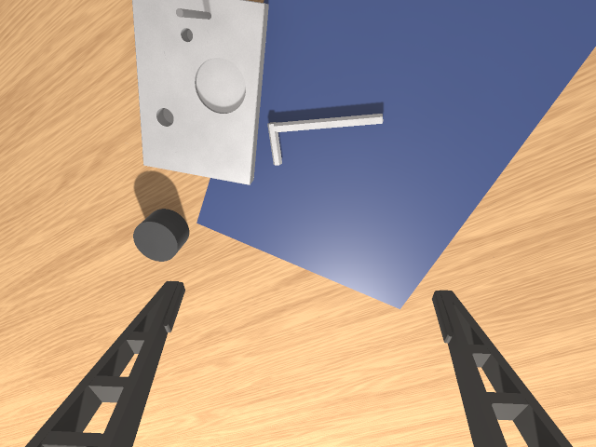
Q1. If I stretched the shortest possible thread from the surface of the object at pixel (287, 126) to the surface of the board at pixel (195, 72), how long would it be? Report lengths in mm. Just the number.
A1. 8

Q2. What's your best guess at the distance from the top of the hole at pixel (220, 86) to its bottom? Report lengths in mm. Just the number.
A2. 3

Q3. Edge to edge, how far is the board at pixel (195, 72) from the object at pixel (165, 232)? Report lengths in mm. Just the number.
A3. 44

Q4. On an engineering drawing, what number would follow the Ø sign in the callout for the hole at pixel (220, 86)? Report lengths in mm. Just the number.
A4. 38

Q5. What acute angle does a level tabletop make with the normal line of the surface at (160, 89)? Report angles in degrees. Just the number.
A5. 90

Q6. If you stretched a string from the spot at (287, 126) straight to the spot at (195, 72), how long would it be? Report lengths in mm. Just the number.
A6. 76

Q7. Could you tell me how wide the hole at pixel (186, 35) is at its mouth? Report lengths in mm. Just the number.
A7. 9

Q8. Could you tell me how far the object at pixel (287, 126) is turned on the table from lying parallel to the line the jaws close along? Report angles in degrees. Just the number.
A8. 7

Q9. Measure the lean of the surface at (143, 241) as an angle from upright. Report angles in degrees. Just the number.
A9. 90

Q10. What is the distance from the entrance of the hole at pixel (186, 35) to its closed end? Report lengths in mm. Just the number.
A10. 11

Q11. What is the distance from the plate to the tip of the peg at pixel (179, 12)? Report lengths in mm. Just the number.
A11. 45

